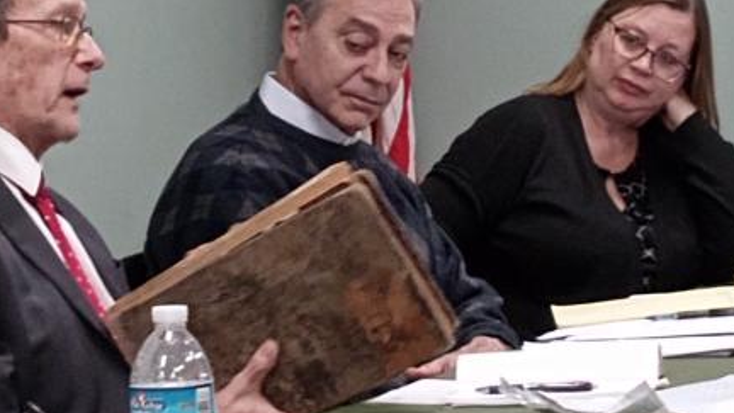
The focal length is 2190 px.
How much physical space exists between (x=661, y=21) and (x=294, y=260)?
1.85 meters

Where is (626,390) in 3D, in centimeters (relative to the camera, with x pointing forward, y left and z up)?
(262, -31, -22)

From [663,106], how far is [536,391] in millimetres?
1837

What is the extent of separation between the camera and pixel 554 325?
4.03 metres

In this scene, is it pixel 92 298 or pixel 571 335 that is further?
pixel 571 335

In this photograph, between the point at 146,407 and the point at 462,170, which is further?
the point at 462,170

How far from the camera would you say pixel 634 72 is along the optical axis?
418 cm

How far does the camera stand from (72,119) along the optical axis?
2.85 metres

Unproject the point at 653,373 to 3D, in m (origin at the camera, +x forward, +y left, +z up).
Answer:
(2.77, -0.36, -0.21)

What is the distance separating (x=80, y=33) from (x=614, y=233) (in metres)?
1.51

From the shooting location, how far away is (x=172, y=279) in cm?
253

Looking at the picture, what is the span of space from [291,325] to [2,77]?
0.54 m

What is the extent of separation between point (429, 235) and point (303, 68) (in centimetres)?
37

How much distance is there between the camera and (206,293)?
250 cm

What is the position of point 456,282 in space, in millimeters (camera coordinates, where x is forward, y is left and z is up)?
(3625, -147, -126)

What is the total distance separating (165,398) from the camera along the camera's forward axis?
6.05ft

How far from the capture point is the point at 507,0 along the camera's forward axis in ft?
18.0

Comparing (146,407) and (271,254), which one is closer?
(146,407)

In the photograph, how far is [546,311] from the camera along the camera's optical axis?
4.13m

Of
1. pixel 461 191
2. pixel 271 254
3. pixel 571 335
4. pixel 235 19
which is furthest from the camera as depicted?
pixel 235 19

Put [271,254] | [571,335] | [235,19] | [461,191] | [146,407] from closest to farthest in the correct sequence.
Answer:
[146,407], [271,254], [571,335], [461,191], [235,19]

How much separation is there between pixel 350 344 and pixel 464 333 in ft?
3.12

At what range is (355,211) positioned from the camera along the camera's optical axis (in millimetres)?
2530
